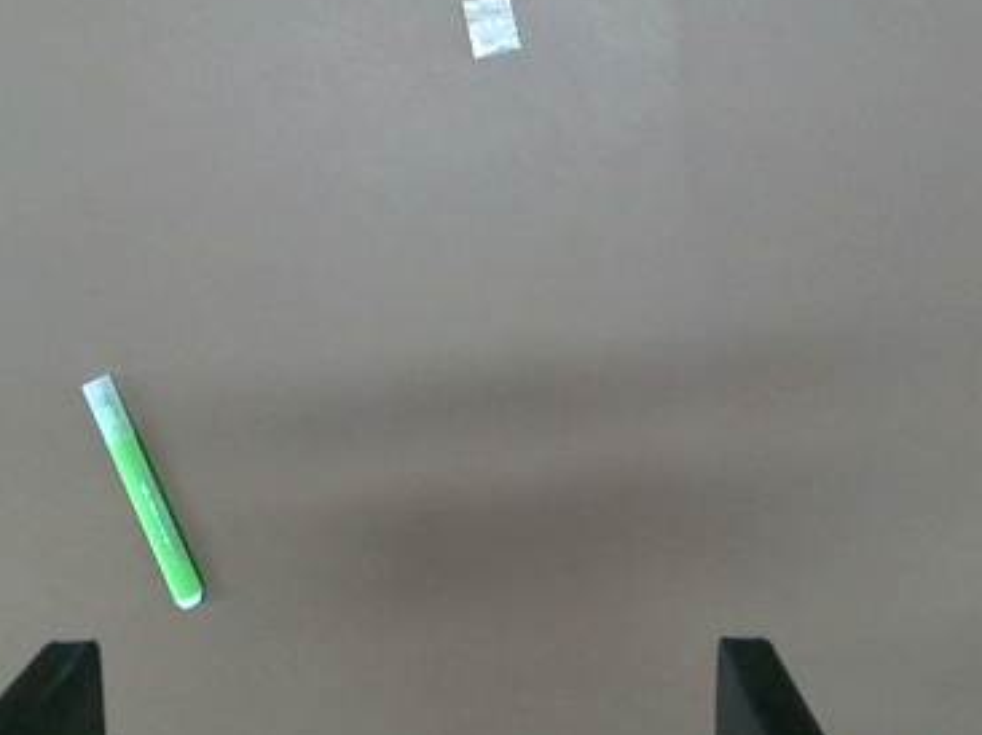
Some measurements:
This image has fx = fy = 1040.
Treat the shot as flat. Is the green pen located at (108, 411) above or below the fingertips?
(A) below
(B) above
(B)

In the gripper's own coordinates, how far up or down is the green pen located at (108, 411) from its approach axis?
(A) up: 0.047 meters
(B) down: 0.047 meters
(B)

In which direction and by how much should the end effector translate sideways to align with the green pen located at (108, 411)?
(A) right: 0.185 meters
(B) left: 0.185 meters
(B)

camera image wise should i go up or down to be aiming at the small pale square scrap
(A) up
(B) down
(A)

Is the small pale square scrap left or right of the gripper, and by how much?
Right: 0.016 meters

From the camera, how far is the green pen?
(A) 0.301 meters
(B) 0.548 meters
(B)

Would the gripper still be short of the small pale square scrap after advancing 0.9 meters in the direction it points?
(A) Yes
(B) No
(B)

